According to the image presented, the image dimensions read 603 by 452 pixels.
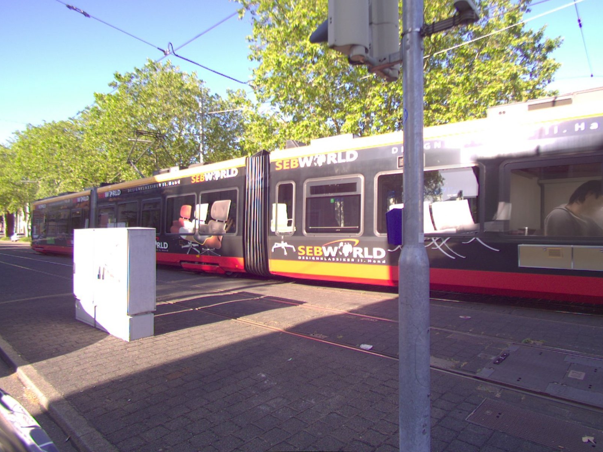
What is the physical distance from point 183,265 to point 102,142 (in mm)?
20959

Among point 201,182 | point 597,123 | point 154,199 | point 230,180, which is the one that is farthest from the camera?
point 154,199

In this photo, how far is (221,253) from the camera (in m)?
10.5

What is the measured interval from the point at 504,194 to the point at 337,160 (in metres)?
3.37

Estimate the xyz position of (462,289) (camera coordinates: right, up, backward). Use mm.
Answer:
(2868, -1103, -6625)

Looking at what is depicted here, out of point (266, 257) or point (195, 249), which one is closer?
point (266, 257)

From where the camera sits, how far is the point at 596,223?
6.11m

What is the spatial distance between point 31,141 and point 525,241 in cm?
6025

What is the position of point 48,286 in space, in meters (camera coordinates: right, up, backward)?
(-6.57, -1.52, -10.01)

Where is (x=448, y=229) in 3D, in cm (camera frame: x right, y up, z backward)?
(266, -5, -671)

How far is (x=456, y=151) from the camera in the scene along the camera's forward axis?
6.76 metres

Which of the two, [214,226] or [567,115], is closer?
[567,115]

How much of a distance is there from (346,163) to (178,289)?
4.92 metres

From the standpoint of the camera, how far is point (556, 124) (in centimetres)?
564

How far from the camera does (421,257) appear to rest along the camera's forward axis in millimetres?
6960

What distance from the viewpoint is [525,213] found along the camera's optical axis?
5.97 metres

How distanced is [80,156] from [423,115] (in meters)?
48.7

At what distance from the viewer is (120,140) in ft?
99.4

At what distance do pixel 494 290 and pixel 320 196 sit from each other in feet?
12.7

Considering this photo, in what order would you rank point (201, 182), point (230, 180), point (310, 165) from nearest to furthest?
point (310, 165) → point (230, 180) → point (201, 182)

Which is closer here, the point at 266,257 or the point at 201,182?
the point at 266,257

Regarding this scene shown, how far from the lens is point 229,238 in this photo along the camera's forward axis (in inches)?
401

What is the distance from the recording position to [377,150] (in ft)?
25.0
